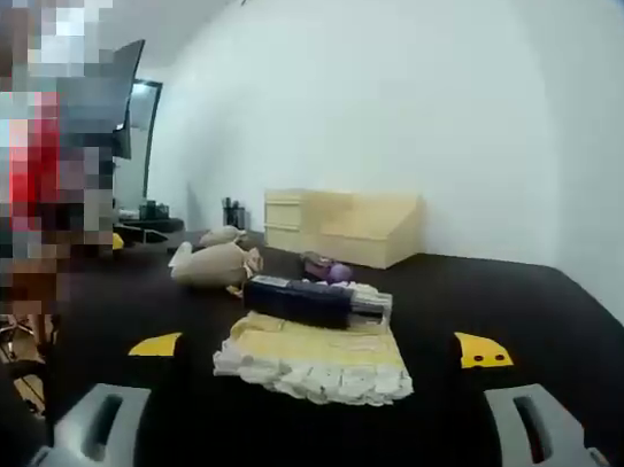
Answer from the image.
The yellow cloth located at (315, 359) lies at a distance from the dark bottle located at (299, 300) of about 5 cm.
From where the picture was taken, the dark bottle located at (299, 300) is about 18 cm away.
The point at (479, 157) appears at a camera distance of 47 cm.
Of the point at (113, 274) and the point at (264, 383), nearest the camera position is the point at (264, 383).
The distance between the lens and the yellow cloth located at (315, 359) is 14 cm.
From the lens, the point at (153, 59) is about 167 cm away.
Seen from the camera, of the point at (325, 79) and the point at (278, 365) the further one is the point at (325, 79).
